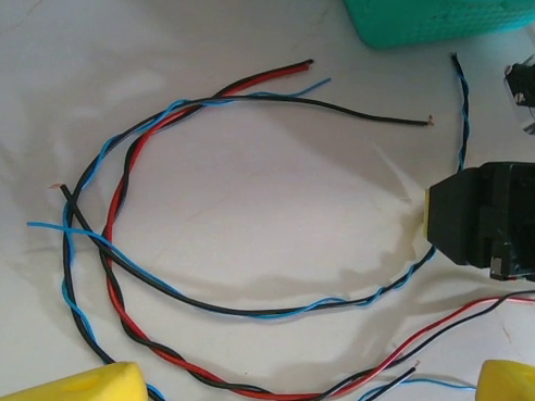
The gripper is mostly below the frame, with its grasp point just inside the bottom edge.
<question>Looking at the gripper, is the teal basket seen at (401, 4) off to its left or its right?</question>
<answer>right</answer>
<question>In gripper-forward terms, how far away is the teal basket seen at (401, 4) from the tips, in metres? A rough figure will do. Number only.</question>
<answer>0.25</answer>
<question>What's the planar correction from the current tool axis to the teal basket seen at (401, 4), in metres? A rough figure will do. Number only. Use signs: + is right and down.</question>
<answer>0.06, -0.08</answer>
